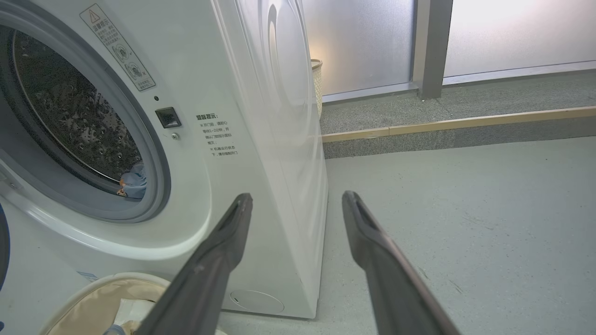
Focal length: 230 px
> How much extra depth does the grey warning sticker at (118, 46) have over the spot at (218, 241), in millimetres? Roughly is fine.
Around 139 mm, I think.
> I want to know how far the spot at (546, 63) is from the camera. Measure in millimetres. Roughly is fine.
The depth is 974 mm.
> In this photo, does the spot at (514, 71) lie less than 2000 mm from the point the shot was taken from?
Yes.
